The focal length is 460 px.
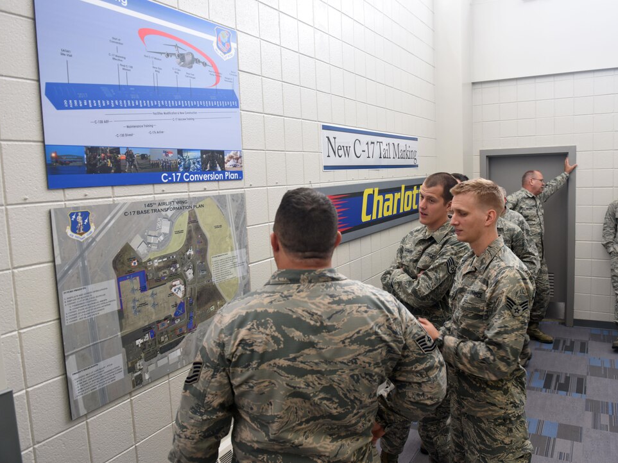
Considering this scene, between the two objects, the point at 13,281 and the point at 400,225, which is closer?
the point at 13,281

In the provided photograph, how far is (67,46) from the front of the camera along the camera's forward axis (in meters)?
1.61

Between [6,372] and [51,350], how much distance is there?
0.48 ft

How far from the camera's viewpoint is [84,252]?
1660 mm

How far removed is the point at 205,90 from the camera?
2.15 metres

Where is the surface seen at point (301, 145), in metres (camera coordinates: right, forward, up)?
(-0.04, 2.87, 0.53)

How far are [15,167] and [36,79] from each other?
1.00 ft

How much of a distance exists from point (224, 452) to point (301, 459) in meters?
1.11

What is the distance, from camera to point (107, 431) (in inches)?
69.9

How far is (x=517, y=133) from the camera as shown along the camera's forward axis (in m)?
5.49

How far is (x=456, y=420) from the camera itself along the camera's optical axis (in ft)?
6.85

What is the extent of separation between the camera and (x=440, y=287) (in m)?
2.43

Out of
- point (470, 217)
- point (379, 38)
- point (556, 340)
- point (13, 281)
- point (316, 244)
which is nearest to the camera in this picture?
point (316, 244)

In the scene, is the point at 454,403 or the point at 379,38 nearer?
the point at 454,403

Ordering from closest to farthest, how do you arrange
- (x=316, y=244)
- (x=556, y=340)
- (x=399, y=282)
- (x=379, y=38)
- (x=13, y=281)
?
(x=316, y=244)
(x=13, y=281)
(x=399, y=282)
(x=379, y=38)
(x=556, y=340)

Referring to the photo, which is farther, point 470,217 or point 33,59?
point 470,217

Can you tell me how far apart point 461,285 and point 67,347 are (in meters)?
1.56

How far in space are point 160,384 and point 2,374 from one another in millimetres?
680

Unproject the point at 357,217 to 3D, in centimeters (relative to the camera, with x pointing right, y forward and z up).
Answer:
(36, 348, 11)

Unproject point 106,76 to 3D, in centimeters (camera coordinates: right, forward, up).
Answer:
(-75, 173, 58)

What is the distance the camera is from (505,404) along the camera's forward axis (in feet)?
6.13

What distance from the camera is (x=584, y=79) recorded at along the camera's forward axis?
199 inches

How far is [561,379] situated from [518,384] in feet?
8.02
